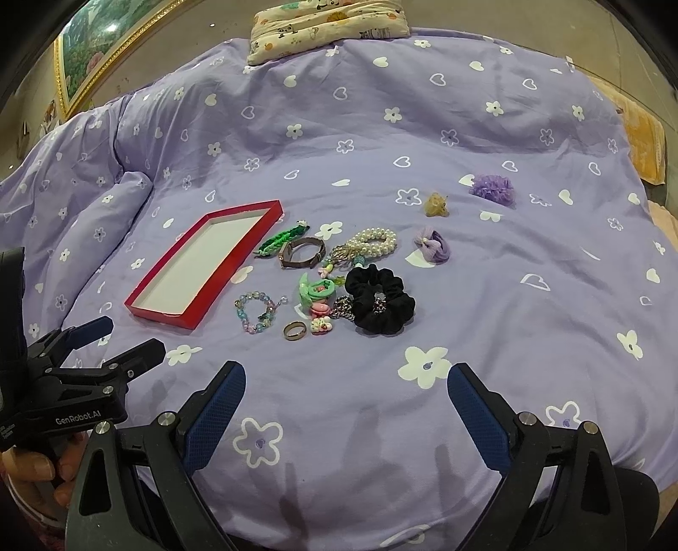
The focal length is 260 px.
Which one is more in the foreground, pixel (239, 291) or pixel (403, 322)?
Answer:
Pixel (403, 322).
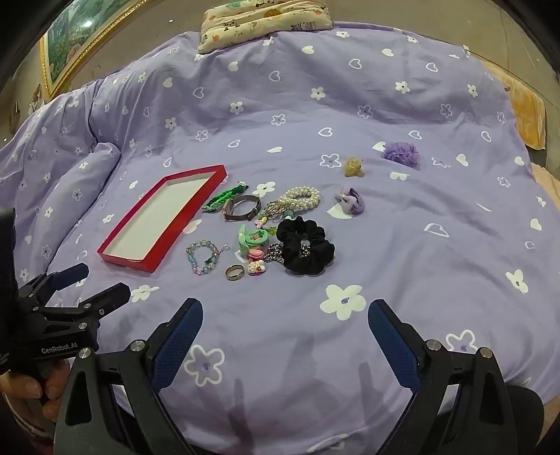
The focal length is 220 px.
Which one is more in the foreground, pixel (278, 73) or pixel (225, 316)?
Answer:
Pixel (225, 316).
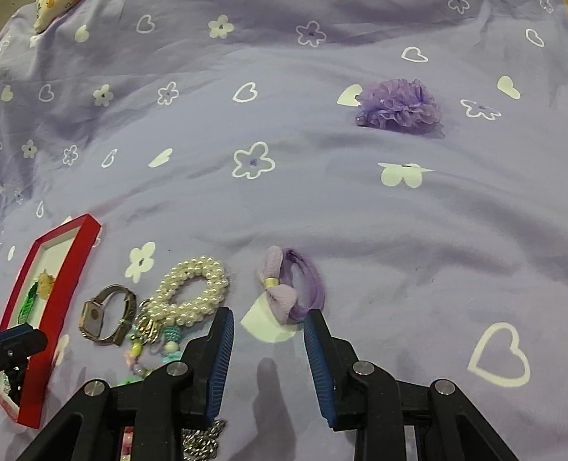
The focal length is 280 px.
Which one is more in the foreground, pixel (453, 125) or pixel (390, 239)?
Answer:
Pixel (390, 239).
